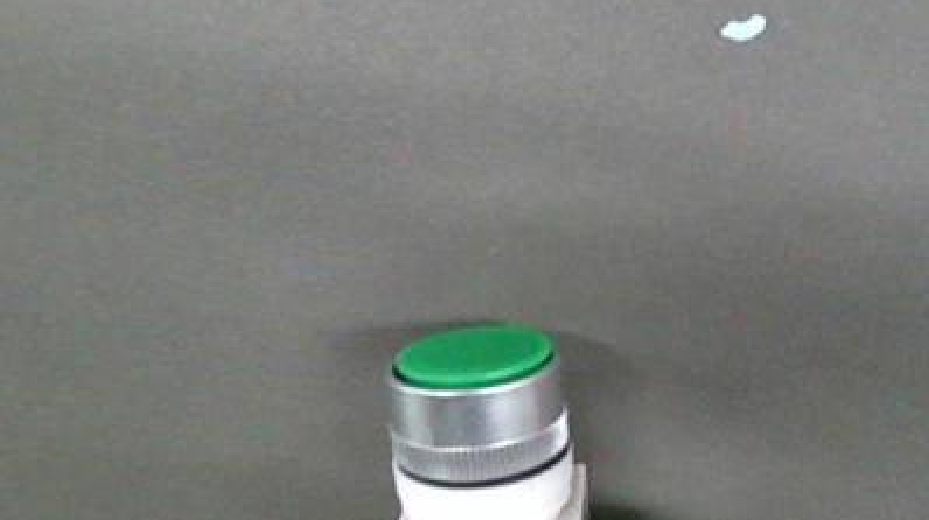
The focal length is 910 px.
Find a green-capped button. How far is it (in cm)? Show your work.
Pixel: (484, 355)
Edges: (395, 365), (553, 350)
Span in pixels = √((553 - 395)² + (365 - 350)²) = 159 px
Actual span ≈ 2.4 cm
Distance from the camera = focal length × actual span / span in pixels = 910 × 2.4 / 159 = 13.7 cm
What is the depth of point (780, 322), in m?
0.155
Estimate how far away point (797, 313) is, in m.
0.154
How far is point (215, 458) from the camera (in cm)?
16.8
